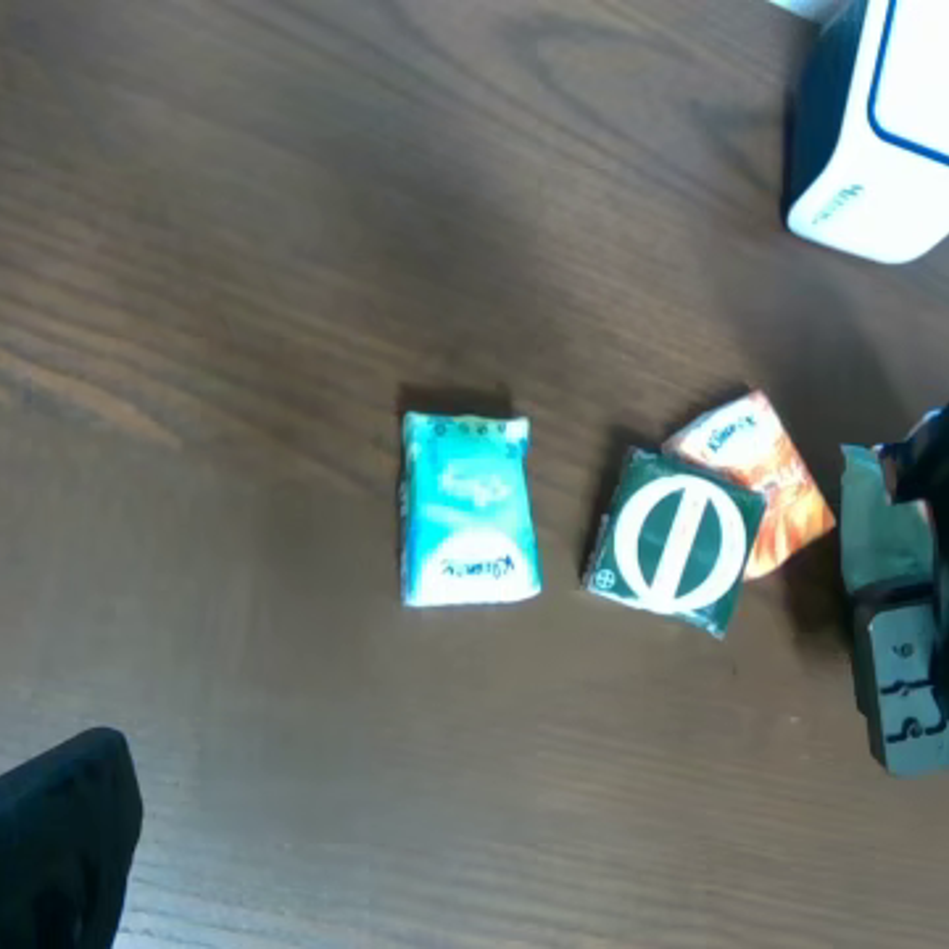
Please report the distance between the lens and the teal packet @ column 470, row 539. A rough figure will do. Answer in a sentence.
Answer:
The camera depth at the teal packet @ column 470, row 539 is 33cm.
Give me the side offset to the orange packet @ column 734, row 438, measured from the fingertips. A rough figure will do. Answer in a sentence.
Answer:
The side-to-side move that centers the gripper on the orange packet @ column 734, row 438 is 9cm right.
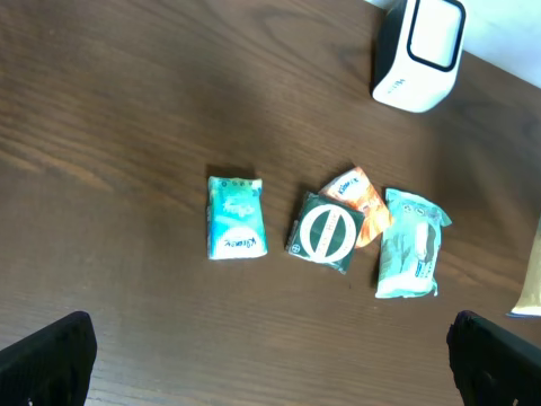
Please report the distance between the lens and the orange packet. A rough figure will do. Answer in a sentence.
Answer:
The camera depth at the orange packet is 39cm.
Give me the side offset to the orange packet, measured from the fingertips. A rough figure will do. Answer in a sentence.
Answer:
The side-to-side move that centers the gripper on the orange packet is 9cm right.
